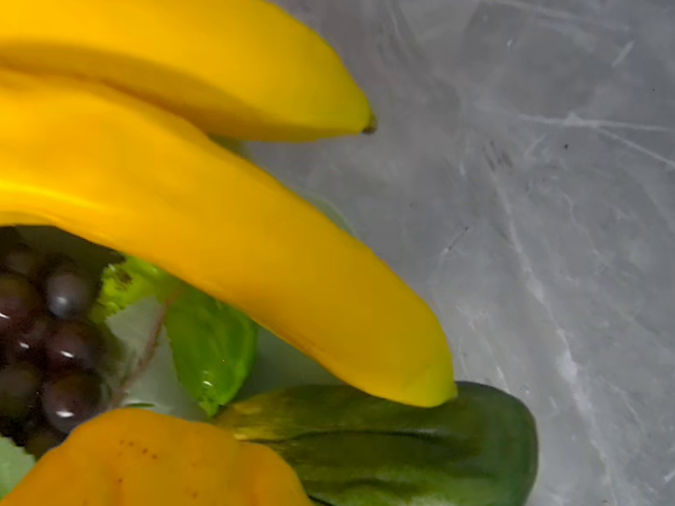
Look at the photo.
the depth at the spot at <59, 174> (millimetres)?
Around 112 millimetres
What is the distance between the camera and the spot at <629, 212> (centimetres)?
Around 30.7 centimetres
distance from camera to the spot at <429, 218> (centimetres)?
Around 27.7 centimetres
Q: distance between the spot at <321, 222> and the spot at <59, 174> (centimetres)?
Around 5.9 centimetres
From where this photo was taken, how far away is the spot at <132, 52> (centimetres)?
Around 13.5 centimetres
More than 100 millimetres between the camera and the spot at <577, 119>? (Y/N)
Y
